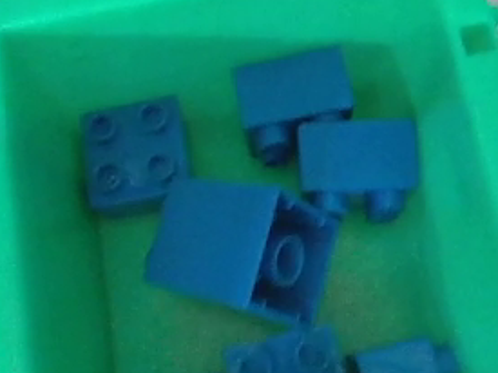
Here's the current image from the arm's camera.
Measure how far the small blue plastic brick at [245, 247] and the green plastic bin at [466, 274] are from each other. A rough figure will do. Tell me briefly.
Close to 53 millimeters.
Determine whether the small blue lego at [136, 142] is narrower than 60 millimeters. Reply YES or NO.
YES.
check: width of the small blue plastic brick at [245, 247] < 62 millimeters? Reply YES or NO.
YES.
